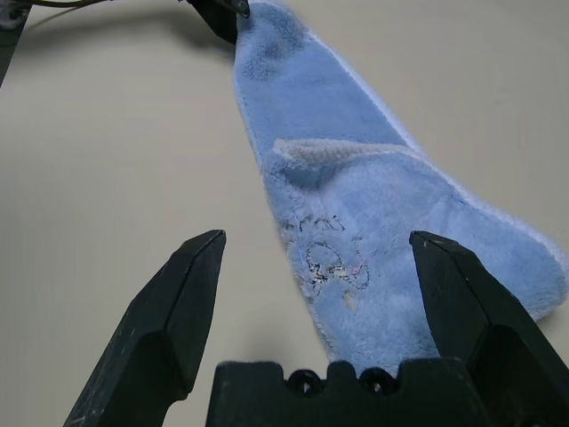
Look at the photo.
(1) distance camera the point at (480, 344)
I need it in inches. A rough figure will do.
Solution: 3 in.
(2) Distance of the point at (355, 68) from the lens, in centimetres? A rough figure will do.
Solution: 28 cm.
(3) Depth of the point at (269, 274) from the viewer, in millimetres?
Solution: 172 mm.
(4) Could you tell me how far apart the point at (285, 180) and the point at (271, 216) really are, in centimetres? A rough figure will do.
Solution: 3 cm.
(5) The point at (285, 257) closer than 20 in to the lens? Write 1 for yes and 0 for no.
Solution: 1
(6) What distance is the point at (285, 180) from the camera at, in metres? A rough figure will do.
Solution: 0.17 m.
